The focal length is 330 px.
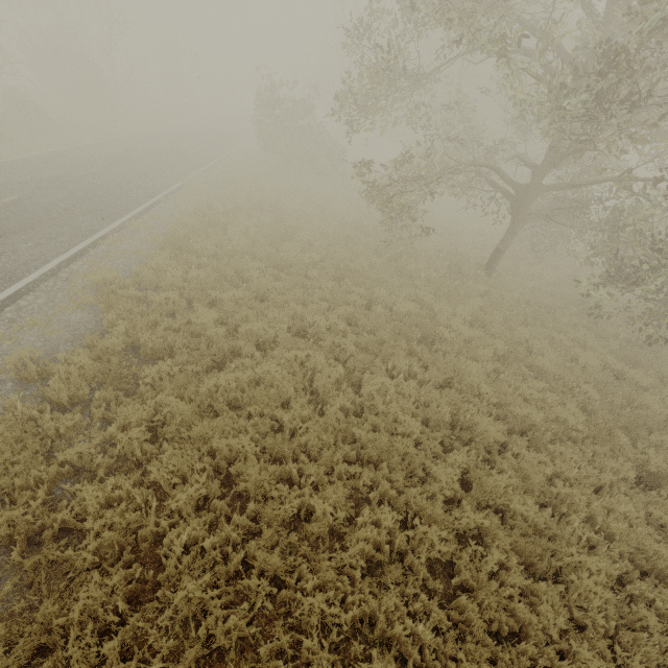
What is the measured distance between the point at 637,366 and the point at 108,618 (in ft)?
45.3

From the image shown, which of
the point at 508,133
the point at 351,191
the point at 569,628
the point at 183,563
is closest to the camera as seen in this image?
the point at 183,563

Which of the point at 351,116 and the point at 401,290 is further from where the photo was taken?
the point at 351,116

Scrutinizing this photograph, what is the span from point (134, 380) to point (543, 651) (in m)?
7.31

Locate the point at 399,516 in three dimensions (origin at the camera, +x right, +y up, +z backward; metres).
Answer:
(1.00, -2.79, -5.12)

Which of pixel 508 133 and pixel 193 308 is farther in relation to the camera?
pixel 508 133

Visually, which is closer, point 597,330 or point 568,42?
point 597,330

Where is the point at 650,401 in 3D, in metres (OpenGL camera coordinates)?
(7.84, -1.67, -8.27)

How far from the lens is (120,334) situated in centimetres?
723

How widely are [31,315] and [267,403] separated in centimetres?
580

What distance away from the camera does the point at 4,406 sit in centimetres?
550

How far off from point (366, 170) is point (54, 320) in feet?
34.5

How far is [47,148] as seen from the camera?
734 inches

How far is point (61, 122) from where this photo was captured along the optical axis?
910 inches

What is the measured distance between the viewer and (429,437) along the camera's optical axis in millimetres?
6473

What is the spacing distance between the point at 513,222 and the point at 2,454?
607 inches

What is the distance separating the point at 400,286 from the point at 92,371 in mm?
9227

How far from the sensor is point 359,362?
8.06m

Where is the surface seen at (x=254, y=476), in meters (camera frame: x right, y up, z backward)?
(-1.16, -2.07, -4.86)

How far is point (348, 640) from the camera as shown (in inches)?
162

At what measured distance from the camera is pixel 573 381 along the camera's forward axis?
903cm

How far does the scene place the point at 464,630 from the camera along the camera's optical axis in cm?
430

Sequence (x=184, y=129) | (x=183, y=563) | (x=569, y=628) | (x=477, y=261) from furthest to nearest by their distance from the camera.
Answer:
(x=184, y=129)
(x=477, y=261)
(x=569, y=628)
(x=183, y=563)
